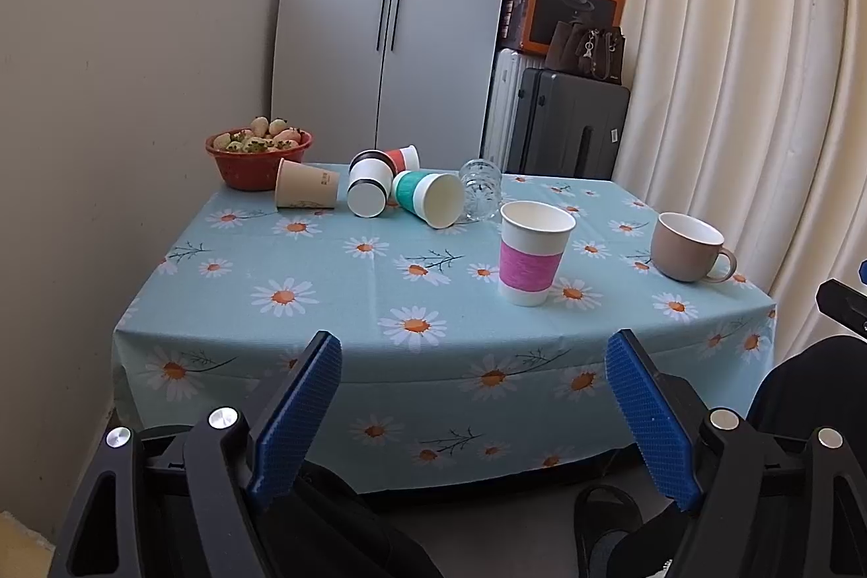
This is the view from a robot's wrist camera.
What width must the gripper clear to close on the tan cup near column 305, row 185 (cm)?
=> 6.0 cm
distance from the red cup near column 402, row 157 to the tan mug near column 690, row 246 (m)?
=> 0.437 m
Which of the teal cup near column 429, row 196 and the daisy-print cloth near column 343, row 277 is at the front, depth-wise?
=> the daisy-print cloth
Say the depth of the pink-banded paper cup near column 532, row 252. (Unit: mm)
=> 375 mm
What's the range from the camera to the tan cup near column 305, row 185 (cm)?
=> 51.4 cm
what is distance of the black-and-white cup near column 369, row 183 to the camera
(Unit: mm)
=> 525 mm
